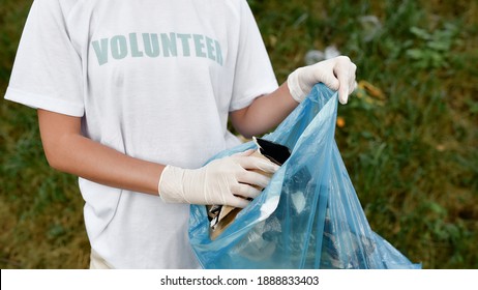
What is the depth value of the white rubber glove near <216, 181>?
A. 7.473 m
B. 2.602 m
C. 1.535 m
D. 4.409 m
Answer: C
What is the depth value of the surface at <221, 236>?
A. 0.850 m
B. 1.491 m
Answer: B
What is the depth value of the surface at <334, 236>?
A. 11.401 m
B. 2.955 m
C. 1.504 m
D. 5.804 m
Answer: C
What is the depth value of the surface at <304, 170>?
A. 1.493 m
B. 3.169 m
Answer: A
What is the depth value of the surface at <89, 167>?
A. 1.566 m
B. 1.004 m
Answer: A
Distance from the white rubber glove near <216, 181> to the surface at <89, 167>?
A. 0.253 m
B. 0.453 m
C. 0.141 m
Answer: A
